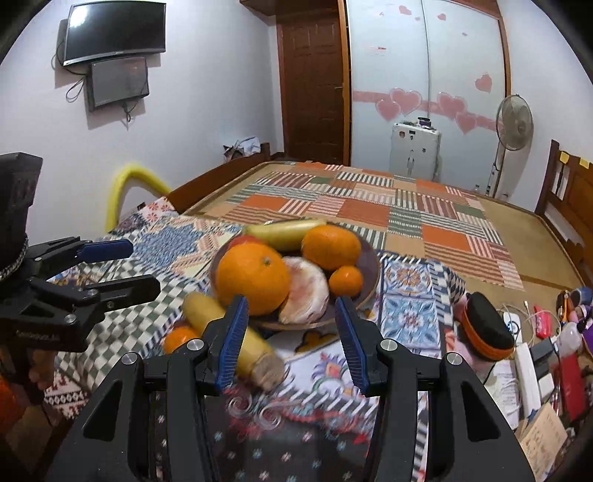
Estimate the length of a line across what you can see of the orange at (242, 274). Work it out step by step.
Physical size ≈ 6.5 cm
Opposite edges: (218, 266), (289, 290)
Apparent size = sqrt((289 - 218)^2 + (290 - 266)^2) = 75 px
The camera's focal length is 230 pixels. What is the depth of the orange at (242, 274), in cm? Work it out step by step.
Depth = focal length * physical size / apparent size = 230 * 6.5 / 75 = 19.9 cm
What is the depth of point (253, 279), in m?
0.180
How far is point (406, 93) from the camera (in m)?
1.443
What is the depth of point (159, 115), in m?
1.175
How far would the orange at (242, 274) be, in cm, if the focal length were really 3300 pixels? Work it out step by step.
Depth = focal length * physical size / apparent size = 3300 * 6.5 / 75 = 286.0 cm
